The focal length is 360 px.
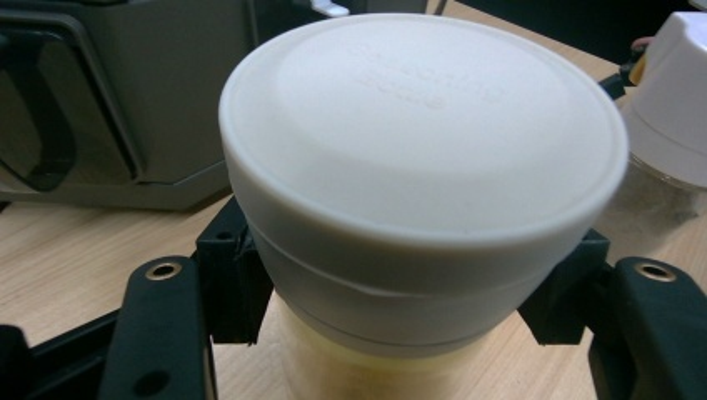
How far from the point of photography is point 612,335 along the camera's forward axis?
7.1cm

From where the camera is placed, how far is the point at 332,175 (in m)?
0.054

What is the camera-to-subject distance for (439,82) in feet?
0.231

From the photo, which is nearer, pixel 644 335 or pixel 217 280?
pixel 644 335

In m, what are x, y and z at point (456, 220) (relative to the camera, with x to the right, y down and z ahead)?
(0.014, 0.003, 0.050)

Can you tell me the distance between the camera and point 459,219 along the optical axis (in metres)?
0.051

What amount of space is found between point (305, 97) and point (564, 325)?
0.075 meters

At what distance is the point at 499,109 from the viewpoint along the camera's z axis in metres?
0.065

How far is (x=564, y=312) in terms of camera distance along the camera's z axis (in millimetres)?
80

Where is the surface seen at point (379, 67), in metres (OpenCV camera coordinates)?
(0.005, -0.027, 0.073)

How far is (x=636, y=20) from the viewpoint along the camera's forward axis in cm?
43.9

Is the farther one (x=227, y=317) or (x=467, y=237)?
(x=227, y=317)

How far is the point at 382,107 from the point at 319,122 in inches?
0.47

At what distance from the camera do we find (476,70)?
0.073 m
